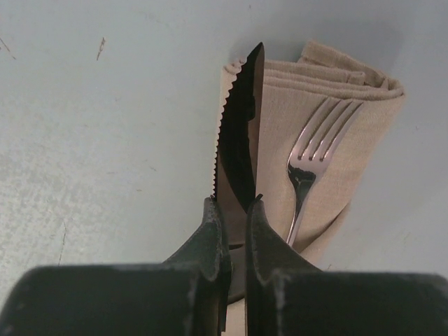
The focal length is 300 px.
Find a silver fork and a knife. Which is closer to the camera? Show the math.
Silver fork: pixel (320, 138), depth ≈ 17.6 cm
Knife: pixel (235, 171), depth ≈ 12.9 cm
Compare the depths: 12.9 < 17.6
Closer to the camera: knife
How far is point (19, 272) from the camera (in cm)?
18.8
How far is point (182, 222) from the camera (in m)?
0.200
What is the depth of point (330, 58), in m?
0.160
